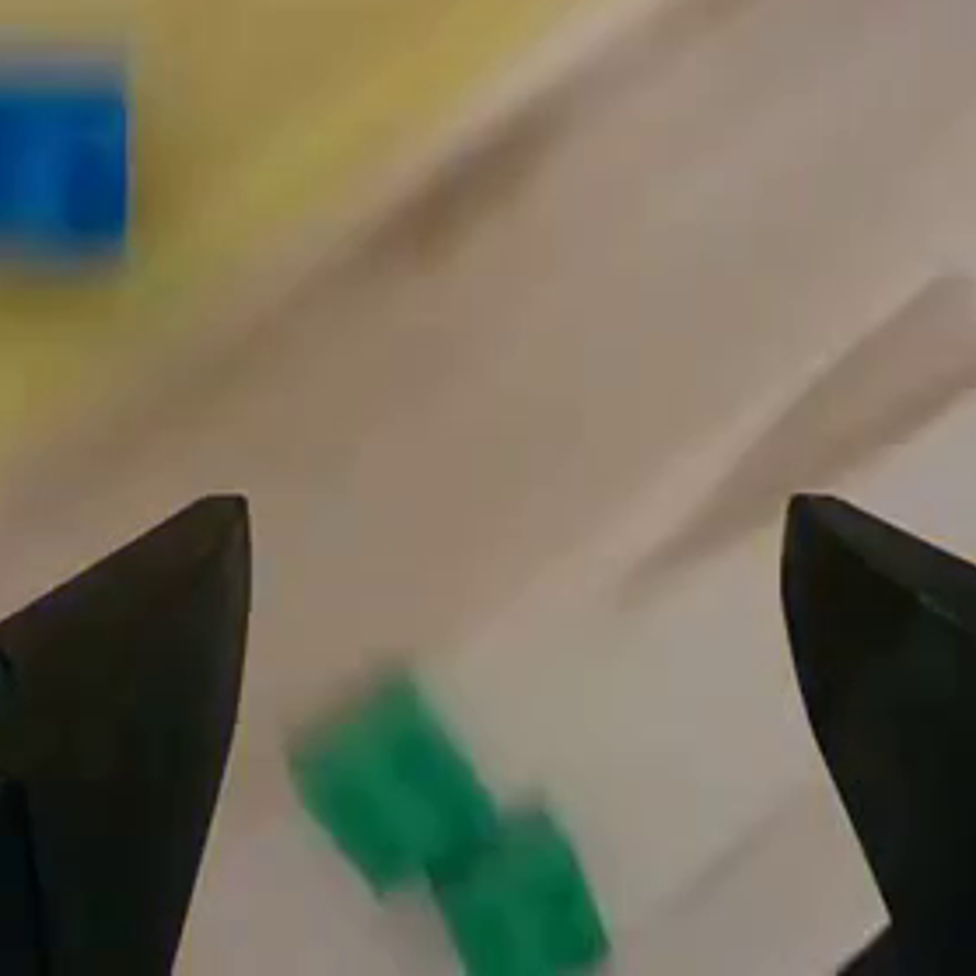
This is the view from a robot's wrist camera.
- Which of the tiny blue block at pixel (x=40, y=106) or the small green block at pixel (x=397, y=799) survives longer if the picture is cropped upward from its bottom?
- the tiny blue block
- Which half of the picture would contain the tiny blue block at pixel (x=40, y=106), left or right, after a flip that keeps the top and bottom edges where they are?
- right
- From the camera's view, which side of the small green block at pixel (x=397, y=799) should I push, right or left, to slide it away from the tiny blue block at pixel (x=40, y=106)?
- left
